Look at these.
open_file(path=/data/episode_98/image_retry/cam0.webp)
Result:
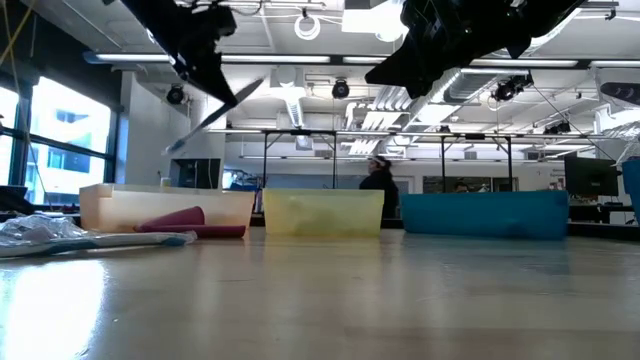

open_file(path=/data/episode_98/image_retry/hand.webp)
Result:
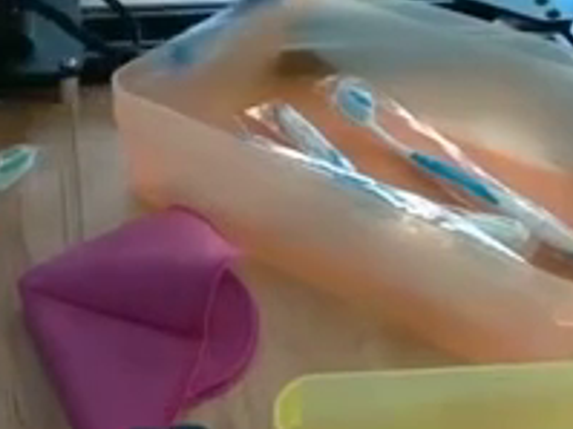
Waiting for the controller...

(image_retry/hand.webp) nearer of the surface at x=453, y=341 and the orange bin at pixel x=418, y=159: The surface at x=453, y=341
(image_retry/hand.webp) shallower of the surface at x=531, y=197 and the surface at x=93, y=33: The surface at x=531, y=197
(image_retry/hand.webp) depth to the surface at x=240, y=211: 45.9cm
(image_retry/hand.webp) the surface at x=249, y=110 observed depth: 56.9cm
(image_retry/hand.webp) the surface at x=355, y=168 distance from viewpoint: 53.0cm
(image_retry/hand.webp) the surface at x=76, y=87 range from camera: 58.1cm
